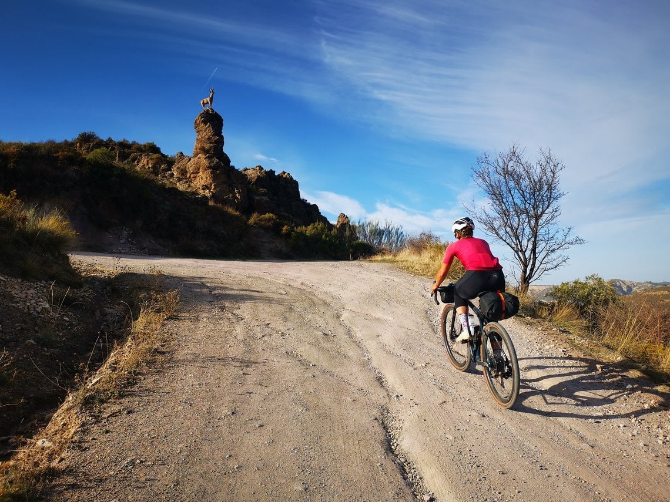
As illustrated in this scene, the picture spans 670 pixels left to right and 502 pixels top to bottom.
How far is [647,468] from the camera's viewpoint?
360cm

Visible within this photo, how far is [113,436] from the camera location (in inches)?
136

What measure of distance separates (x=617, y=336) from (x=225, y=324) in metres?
6.84

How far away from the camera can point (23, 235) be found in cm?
806

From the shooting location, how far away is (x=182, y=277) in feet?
32.0

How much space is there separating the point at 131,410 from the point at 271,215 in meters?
26.9

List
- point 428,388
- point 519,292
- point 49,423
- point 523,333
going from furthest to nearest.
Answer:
point 519,292 → point 523,333 → point 428,388 → point 49,423

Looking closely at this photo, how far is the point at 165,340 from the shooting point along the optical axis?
5.66 m

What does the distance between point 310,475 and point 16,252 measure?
7330mm

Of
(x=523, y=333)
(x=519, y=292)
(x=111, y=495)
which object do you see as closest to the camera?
(x=111, y=495)

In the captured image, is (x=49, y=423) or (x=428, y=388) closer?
(x=49, y=423)

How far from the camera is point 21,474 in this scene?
283cm

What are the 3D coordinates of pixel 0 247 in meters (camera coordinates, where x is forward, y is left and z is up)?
(7.19, 6.10, 0.06)

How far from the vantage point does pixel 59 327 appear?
610cm

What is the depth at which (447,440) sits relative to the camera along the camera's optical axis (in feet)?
12.5

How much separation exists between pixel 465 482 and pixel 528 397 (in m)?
2.07

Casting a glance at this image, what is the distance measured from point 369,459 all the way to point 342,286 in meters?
7.03

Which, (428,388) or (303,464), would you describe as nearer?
(303,464)

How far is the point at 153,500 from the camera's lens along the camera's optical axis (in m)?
2.74

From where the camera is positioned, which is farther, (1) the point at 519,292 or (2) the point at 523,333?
(1) the point at 519,292

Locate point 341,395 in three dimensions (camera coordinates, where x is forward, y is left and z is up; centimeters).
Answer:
(456, -8, -167)

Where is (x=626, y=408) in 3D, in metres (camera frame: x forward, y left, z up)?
(4.69, -3.46, -1.87)

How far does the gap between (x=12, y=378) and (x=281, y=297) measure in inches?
193
